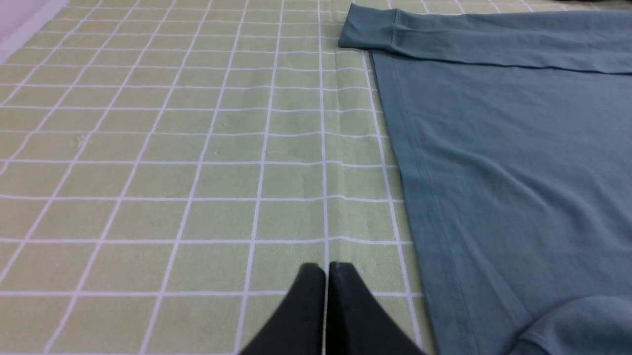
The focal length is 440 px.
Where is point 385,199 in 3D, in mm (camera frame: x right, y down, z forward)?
(48, 12, 319)

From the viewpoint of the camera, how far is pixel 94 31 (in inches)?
20.50

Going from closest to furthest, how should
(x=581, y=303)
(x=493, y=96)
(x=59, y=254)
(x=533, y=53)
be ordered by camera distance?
1. (x=581, y=303)
2. (x=59, y=254)
3. (x=493, y=96)
4. (x=533, y=53)

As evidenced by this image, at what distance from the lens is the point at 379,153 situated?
1.178 ft

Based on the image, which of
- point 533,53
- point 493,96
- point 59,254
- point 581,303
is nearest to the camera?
point 581,303

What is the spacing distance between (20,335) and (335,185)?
0.209 m

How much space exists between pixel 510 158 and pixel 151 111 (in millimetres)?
307

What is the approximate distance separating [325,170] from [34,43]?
383 millimetres

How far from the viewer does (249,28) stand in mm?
537

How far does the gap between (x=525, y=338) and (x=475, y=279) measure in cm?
4.3

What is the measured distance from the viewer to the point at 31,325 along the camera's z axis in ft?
0.790

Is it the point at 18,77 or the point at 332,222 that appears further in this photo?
the point at 18,77

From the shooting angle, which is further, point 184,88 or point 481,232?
point 184,88

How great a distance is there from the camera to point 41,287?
0.850ft

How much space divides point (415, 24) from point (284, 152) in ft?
0.920

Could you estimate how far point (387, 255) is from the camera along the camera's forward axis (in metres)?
0.282

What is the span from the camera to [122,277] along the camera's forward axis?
265 mm

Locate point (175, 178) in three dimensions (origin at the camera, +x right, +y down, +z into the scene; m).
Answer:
(-0.106, -0.004, 0.332)

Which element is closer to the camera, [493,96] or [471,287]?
[471,287]

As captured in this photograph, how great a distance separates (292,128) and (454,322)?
20.8cm

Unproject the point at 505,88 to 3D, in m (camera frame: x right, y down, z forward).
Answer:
(0.184, -0.094, 0.440)

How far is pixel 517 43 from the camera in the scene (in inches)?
19.84

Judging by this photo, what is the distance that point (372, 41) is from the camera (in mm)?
503
